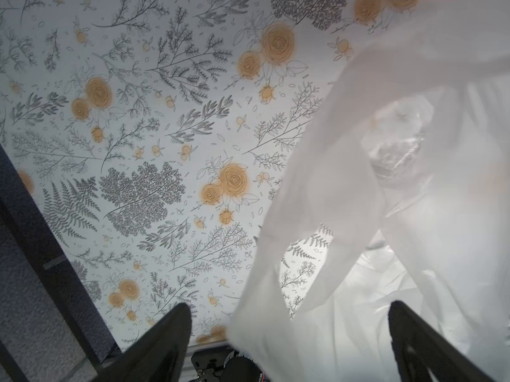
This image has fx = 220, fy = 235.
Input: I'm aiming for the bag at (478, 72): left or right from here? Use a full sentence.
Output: With respect to the fingers, the bag at (478, 72) is located on the right.
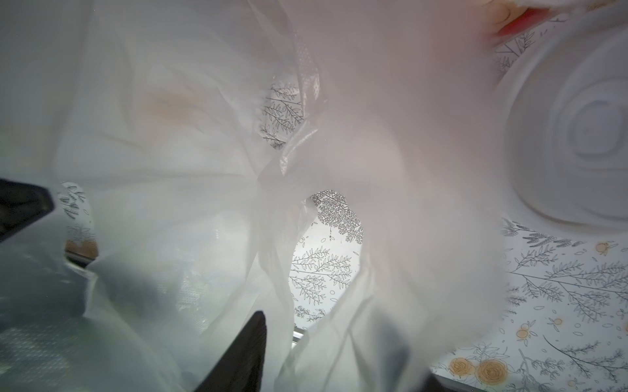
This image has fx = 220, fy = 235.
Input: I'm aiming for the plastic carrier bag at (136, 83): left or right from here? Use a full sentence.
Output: With respect to the fingers, the plastic carrier bag at (136, 83) is located on the left.
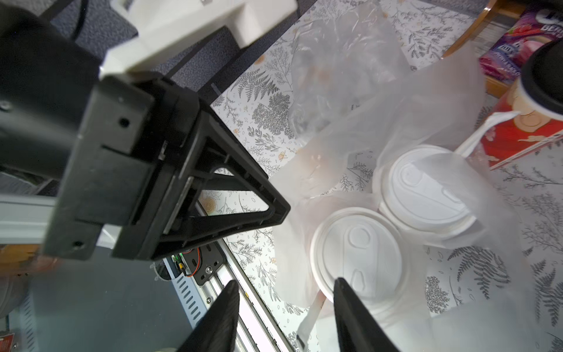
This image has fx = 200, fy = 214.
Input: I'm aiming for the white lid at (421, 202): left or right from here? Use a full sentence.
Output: With respect to the fingers, the white lid at (421, 202) is located on the right.
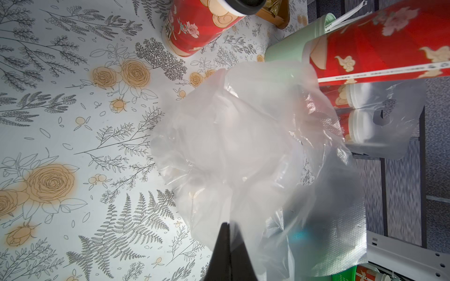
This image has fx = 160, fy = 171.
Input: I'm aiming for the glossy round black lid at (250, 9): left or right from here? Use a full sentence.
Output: With respect to the fingers, the glossy round black lid at (250, 9) is located on the right.
